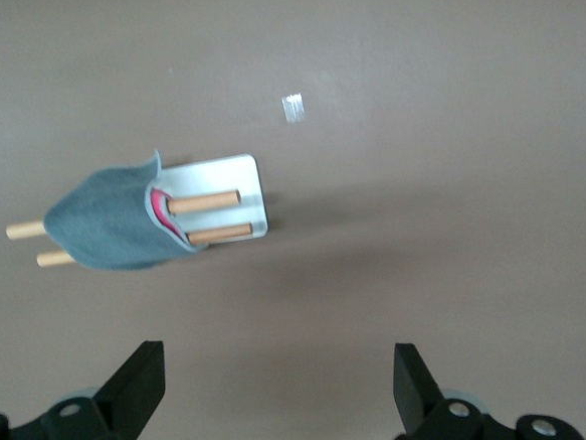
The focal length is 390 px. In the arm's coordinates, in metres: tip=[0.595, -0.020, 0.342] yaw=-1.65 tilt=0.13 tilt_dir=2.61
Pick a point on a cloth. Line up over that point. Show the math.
Cloth: pixel (107, 224)
Spot straight below the gripper: (312, 196)
Offset right in the picture ≈ -0.194 m
Offset up in the picture ≈ 0.003 m
Picture right, in the arm's axes = (cos(yaw), sin(yaw)) = (cos(-1.65), sin(-1.65)) = (-0.079, -0.997)
Picture up, in the arm's axes = (-sin(yaw), cos(yaw)) = (0.997, -0.079)
Move = offset right × picture right + offset up × picture up = -0.194 × (-0.079, -0.997) + 0.003 × (0.997, -0.079) = (0.018, 0.193) m
New position = tip + move = (0.595, -0.020) + (0.018, 0.193) = (0.613, 0.173) m
Distance to move = √(0.018² + 0.193²) = 0.194 m
Lined up to begin with (within 0.02 m)? 0.194 ≥ 0.02, so no
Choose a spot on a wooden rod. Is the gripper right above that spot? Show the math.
Wooden rod: pixel (57, 258)
Spot straight below the gripper: (312, 196)
Offset right in the picture ≈ -0.276 m
Offset up in the picture ≈ -0.045 m
Picture right, in the arm's axes = (cos(yaw), sin(yaw)) = (cos(-1.65), sin(-1.65)) = (-0.079, -0.997)
Picture up, in the arm's axes = (-sin(yaw), cos(yaw)) = (0.997, -0.079)
Move = offset right × picture right + offset up × picture up = -0.276 × (-0.079, -0.997) + (-0.045) × (0.997, -0.079) = (-0.023, 0.279) m
New position = tip + move = (0.595, -0.020) + (-0.023, 0.279) = (0.572, 0.259) m
Distance to move = √((-0.023)² + 0.279²) = 0.280 m
Lined up (within 0.02 m)? 0.280 ≥ 0.02, so no
